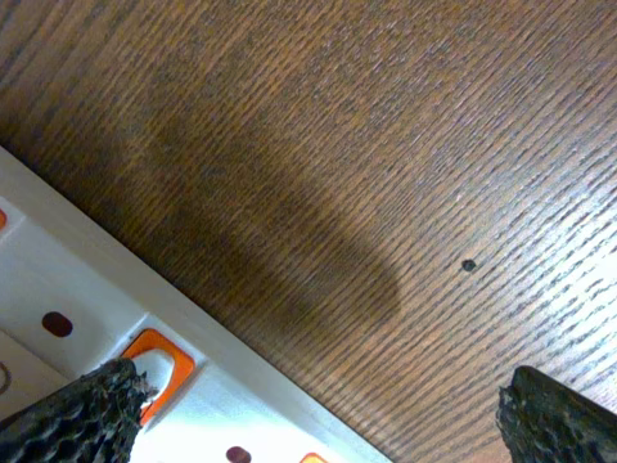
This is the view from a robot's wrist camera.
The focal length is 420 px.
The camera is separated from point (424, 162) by 11 cm.
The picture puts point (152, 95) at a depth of 11 cm.
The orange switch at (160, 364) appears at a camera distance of 10 cm.
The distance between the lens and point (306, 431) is 11 cm.
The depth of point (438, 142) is 11 cm.
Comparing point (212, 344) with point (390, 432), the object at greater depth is point (390, 432).
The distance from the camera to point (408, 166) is 11 cm.
